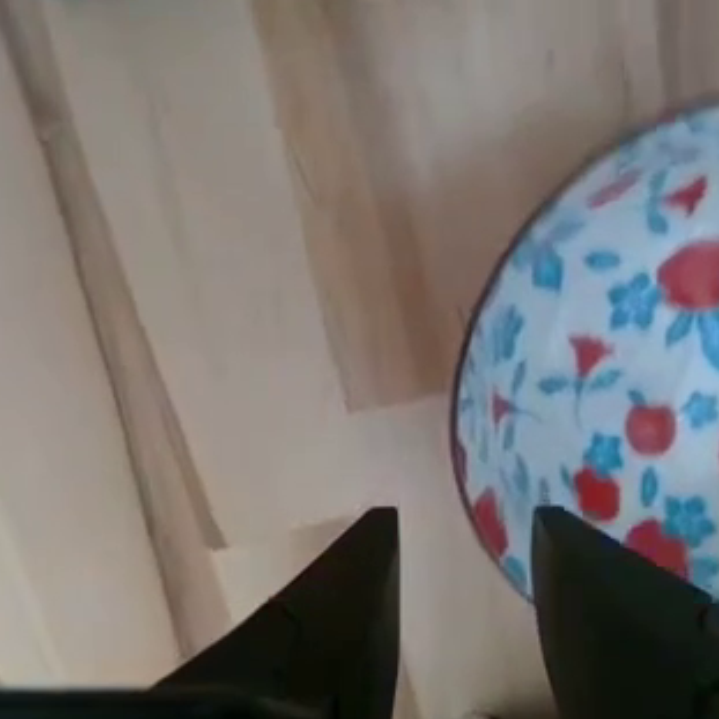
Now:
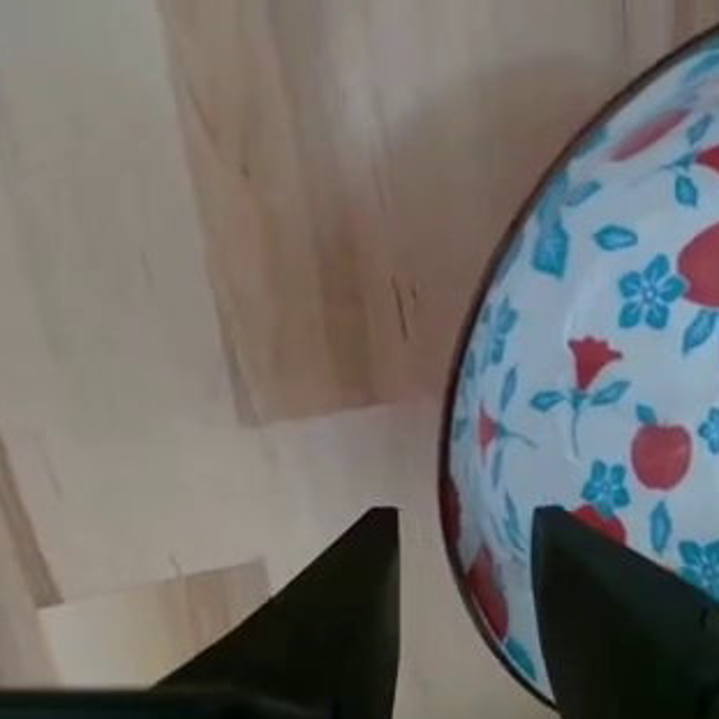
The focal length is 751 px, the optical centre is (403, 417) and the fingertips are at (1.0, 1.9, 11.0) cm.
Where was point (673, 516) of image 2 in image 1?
[660, 477]
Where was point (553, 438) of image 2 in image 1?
[558, 414]
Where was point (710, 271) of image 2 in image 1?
[686, 282]
